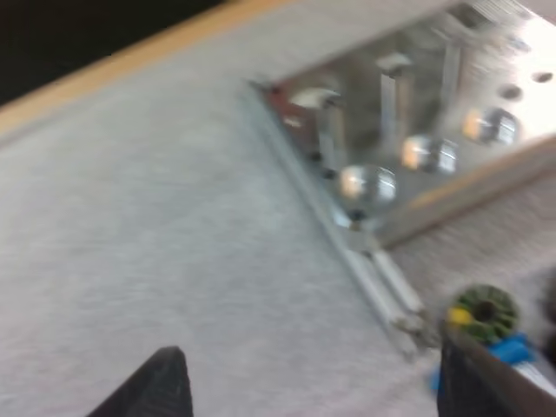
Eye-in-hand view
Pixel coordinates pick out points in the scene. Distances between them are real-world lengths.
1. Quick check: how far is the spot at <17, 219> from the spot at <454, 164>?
37.9 cm
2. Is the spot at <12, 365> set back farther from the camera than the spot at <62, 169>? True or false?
false
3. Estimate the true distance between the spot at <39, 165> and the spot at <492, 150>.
41.1 cm
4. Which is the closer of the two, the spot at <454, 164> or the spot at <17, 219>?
the spot at <454, 164>
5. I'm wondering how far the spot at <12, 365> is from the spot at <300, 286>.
22.1 cm
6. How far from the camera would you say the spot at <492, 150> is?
36.8 cm
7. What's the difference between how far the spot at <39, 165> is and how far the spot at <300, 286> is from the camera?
12.7 cm
